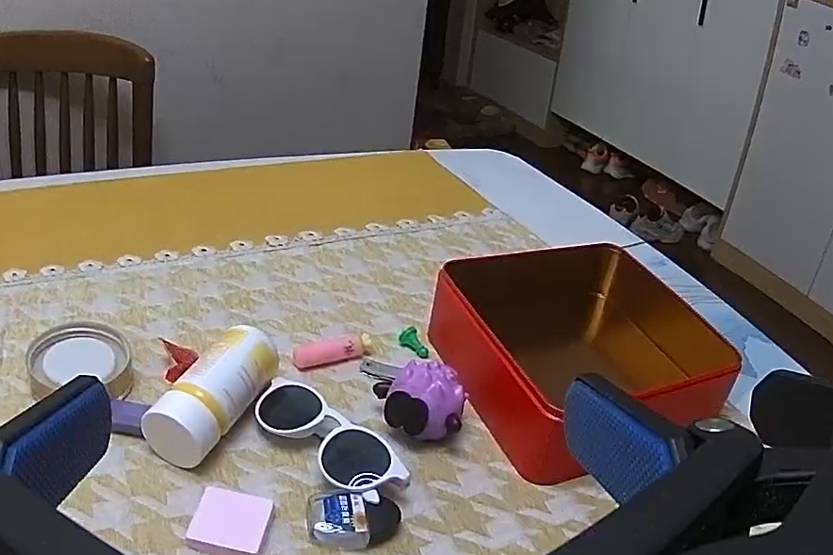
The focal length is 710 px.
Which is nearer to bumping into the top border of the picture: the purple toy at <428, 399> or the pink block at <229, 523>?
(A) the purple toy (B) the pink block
(A) the purple toy
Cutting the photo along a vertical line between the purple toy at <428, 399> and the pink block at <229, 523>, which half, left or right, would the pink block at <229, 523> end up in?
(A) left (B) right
(A) left
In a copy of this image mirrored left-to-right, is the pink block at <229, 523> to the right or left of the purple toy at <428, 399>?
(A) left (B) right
(B) right
